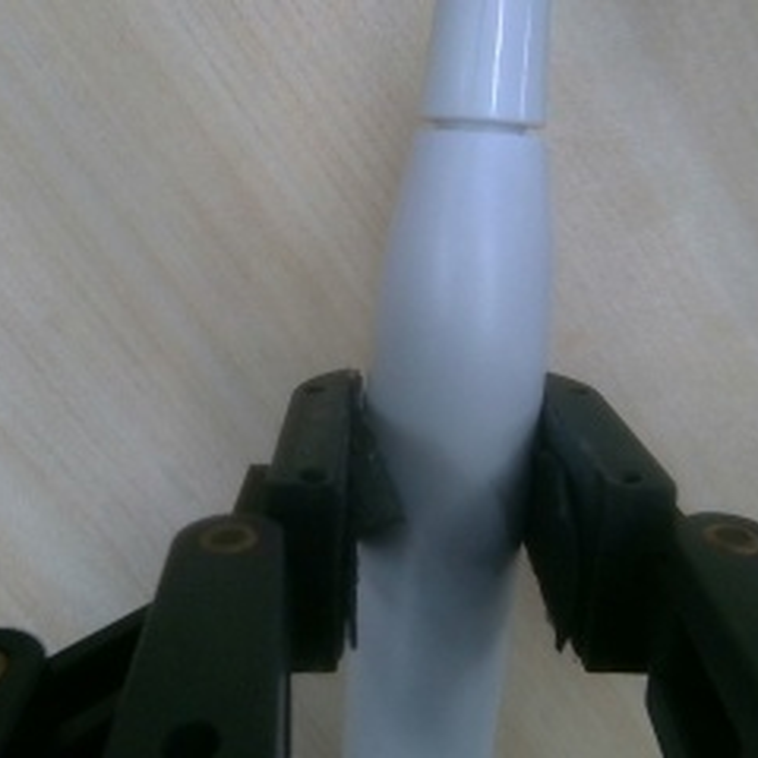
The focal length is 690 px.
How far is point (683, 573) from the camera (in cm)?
6.5
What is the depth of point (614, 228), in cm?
12.5
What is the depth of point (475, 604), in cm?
9.3
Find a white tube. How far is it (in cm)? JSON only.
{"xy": [465, 292], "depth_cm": 8.0}
